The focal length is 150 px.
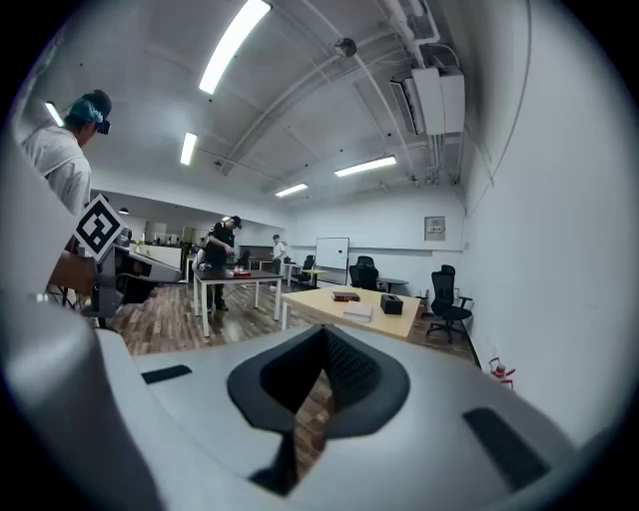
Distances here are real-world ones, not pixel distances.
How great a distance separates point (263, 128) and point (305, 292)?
3.208m

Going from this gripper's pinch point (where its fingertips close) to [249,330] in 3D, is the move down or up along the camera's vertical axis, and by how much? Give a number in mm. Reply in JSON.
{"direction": "down", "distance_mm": 1020}

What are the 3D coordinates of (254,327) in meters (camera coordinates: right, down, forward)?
(-1.015, 1.084, 1.918)

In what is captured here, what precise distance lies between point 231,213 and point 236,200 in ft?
1.523

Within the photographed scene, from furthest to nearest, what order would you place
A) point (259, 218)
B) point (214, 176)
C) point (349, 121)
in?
point (259, 218)
point (214, 176)
point (349, 121)

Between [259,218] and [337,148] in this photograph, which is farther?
[259,218]

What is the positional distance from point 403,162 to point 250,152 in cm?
355.4

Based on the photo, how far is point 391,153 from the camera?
2492 mm

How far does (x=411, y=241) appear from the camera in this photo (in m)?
3.200

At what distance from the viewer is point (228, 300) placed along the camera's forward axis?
2.773 meters

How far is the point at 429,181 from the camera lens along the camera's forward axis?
284.5cm

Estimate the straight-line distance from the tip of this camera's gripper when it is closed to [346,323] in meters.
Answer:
0.822

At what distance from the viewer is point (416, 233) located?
123.23 inches

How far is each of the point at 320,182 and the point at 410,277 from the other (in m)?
3.518

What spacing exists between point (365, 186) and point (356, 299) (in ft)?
11.131

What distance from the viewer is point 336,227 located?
14.972 feet

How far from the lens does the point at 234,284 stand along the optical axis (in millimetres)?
4160

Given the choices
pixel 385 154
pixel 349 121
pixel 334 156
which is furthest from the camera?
pixel 334 156

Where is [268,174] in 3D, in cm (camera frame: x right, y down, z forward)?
(-168.5, -233.5, 403.1)

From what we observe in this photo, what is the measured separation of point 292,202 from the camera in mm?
5512

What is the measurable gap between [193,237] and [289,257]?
3.832 m

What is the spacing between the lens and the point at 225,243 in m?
2.169

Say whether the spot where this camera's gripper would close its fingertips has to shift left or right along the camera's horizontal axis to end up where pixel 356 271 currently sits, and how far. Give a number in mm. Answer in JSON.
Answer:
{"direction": "right", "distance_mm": 561}

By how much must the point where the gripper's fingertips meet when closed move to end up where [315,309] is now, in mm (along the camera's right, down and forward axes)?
(-59, 338, 880)

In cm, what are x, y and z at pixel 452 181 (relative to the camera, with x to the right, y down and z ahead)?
(282.7, -158.1, 254.5)

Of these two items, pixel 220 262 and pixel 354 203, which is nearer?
pixel 220 262

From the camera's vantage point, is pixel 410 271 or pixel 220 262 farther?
pixel 410 271
